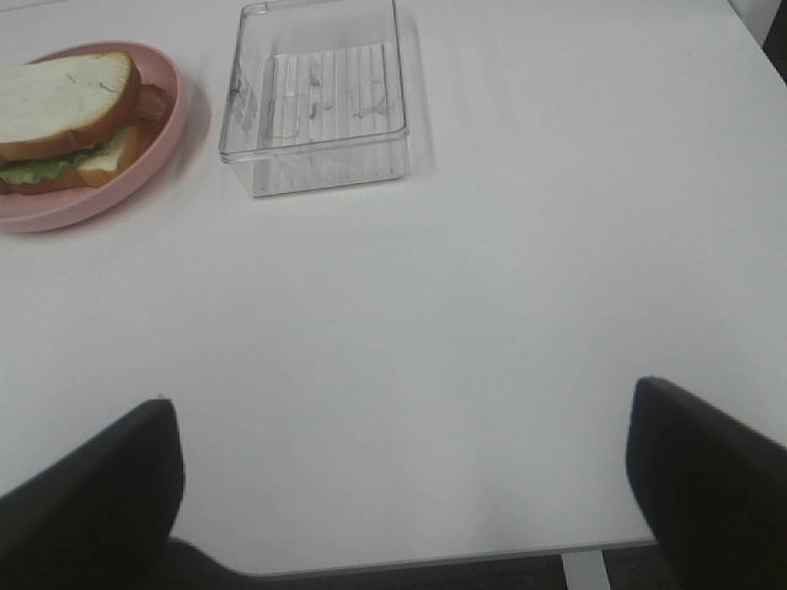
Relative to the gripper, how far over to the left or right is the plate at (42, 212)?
left by 24.0 centimeters
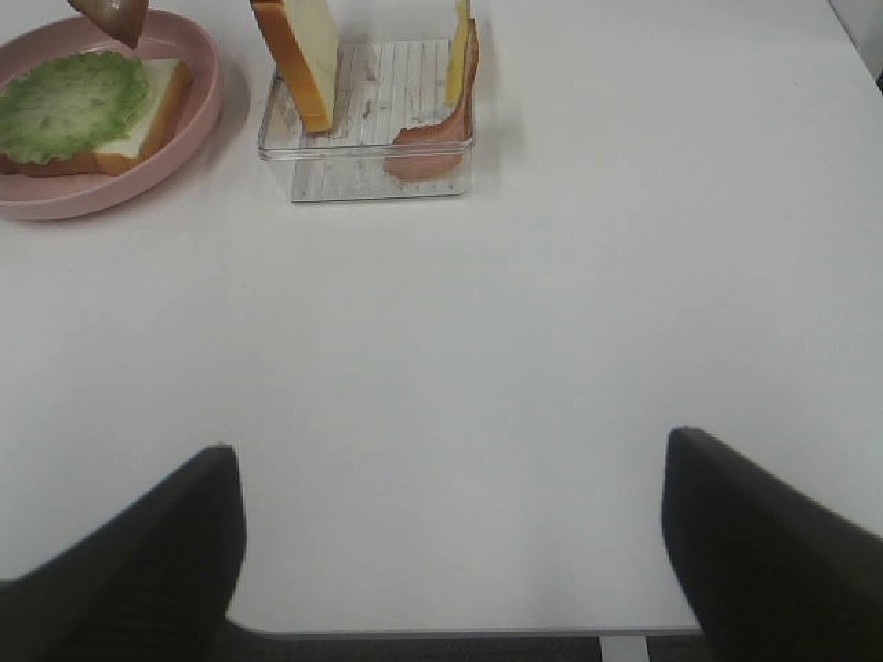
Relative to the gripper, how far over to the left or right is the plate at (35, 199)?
left by 26.2 centimeters
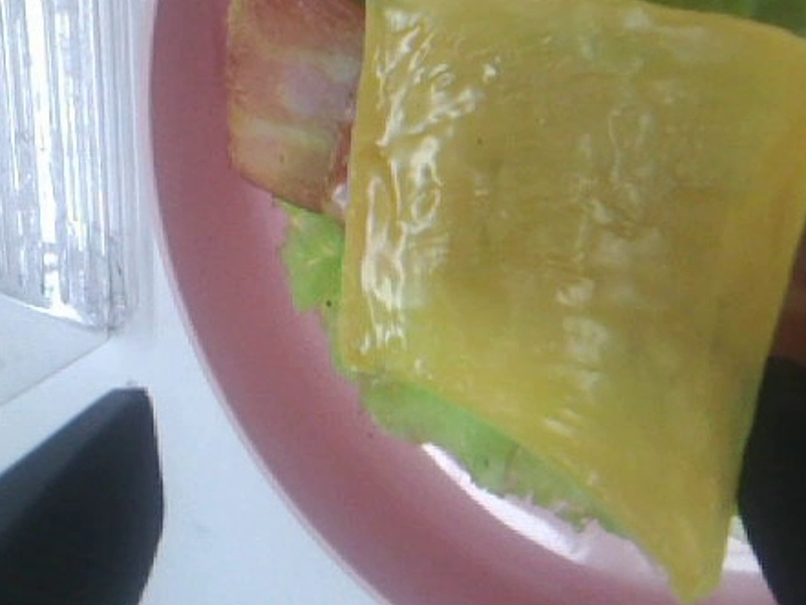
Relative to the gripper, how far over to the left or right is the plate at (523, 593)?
right by 2.1 centimeters
